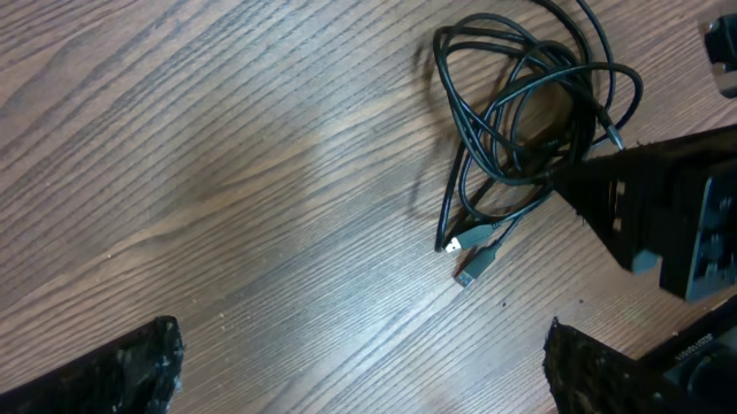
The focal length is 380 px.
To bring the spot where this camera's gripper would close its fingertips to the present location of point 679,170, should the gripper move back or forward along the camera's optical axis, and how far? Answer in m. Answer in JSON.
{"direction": "forward", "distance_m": 0.066}

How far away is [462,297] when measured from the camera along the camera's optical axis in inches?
12.83

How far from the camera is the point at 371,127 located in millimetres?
276

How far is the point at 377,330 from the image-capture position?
31.5 centimetres

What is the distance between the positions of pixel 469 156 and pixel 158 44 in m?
0.229

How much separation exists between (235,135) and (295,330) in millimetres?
158

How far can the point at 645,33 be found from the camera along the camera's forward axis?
30.6cm

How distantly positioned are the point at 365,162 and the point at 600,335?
0.298 m

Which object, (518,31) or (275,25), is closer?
(275,25)

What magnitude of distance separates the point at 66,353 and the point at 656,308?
52.4 cm

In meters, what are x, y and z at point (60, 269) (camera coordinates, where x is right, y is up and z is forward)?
(-0.211, -0.042, 0.252)

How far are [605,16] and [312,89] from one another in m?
0.240

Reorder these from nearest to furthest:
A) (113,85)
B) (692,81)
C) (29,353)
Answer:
(113,85) < (29,353) < (692,81)

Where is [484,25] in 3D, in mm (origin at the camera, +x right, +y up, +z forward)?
(85, 135, 277)

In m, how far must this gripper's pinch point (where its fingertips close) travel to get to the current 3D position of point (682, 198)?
0.156

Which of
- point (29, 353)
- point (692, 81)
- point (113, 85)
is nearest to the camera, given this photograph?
point (113, 85)

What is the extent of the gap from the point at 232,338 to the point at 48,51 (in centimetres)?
22.5

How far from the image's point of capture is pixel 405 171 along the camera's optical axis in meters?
0.289

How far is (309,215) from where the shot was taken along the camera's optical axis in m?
0.281

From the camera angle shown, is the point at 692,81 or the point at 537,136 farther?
the point at 692,81

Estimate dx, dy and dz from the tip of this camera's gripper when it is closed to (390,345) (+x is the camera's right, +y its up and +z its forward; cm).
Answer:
(1.9, -8.5, 22.6)

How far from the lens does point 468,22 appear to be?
0.899 ft

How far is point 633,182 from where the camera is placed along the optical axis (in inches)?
7.20

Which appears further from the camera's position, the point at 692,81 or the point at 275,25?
the point at 692,81

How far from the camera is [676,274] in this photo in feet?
0.556

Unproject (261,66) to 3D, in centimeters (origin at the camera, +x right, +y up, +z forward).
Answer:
(-7.2, 9.5, 25.1)

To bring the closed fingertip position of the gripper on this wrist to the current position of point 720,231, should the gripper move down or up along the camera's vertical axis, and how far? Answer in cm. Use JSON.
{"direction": "up", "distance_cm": 2.3}
